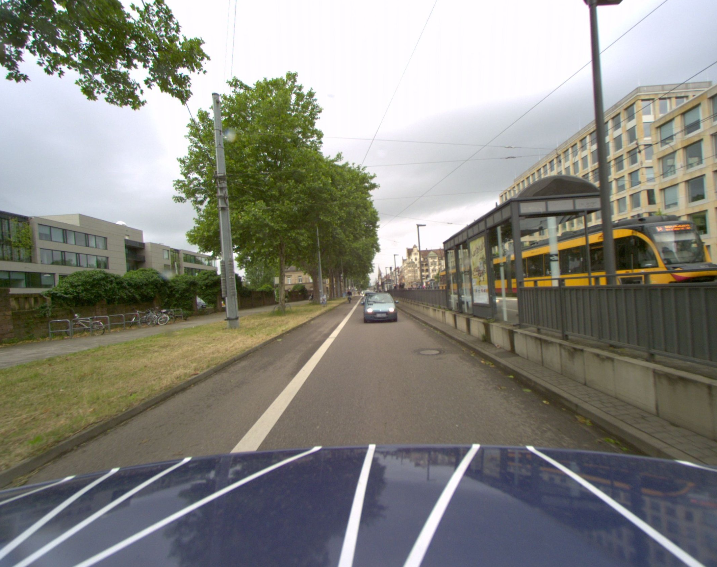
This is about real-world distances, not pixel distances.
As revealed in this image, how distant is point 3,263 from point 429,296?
196 feet

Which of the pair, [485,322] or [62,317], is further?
[62,317]

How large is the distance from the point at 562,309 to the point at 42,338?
20.7 metres

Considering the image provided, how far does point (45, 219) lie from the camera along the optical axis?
50.9 metres

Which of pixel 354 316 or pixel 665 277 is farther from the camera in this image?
pixel 354 316

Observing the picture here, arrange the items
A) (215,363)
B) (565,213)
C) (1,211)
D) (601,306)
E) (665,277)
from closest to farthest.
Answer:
(601,306) < (565,213) < (215,363) < (665,277) < (1,211)

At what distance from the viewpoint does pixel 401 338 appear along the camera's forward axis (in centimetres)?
1010

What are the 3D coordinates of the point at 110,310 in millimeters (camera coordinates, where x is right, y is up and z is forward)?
(-14537, -1627, 18910)

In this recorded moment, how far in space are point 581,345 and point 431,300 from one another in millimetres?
10319

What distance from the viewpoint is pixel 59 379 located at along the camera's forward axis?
692cm

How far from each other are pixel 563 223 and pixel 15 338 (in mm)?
20988

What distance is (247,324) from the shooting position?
16.5m

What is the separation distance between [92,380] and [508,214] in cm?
918

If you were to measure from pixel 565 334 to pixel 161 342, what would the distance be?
43.3 feet

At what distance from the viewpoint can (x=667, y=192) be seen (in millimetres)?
35105

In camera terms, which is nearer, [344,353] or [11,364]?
[344,353]

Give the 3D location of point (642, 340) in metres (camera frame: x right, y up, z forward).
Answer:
(3.06, -0.61, 3.13)

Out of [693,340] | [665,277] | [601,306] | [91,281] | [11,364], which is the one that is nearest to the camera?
[693,340]

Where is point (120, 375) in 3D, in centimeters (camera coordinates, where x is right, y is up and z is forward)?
(-518, -201, 696)

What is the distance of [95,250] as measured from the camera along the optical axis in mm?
59267

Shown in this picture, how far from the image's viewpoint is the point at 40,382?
6.78 m

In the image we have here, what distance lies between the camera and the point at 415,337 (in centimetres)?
1013

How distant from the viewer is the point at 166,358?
8.72 metres
